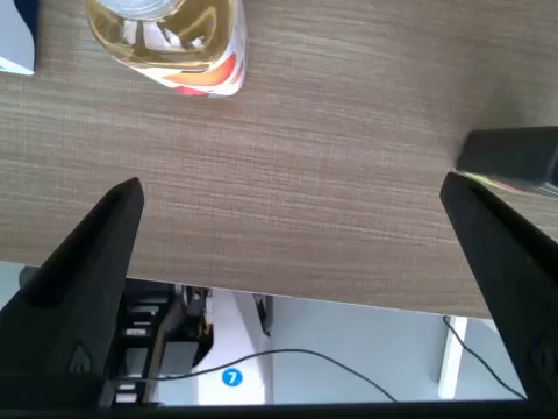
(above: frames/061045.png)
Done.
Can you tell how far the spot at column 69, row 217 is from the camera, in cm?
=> Its depth is about 29.1 cm.
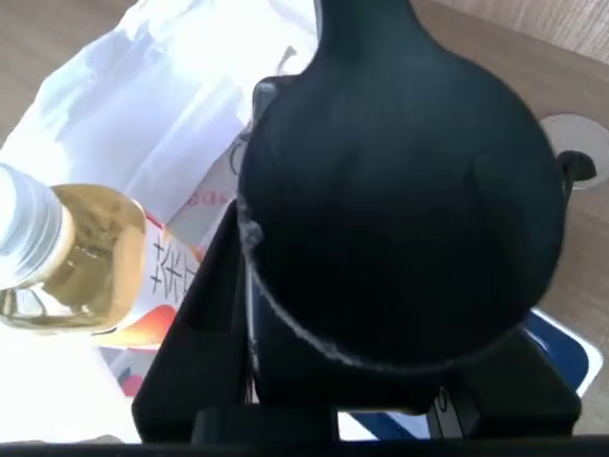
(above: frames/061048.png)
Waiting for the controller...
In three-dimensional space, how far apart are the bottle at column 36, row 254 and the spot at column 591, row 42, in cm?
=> Somewhere around 35.1 cm.
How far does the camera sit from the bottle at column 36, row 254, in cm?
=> It's 14.0 cm away.
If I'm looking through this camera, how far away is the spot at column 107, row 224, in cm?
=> 16.4 cm or so.
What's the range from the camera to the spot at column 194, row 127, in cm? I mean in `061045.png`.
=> It's about 28.6 cm away.
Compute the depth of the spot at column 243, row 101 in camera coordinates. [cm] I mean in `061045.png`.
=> Approximately 28.5 cm.
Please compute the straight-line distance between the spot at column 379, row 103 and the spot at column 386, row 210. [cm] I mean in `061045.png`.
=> Approximately 8.2 cm.
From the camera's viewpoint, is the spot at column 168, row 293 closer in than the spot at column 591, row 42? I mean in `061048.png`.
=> Yes
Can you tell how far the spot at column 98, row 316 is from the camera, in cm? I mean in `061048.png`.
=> Close to 16.2 cm.
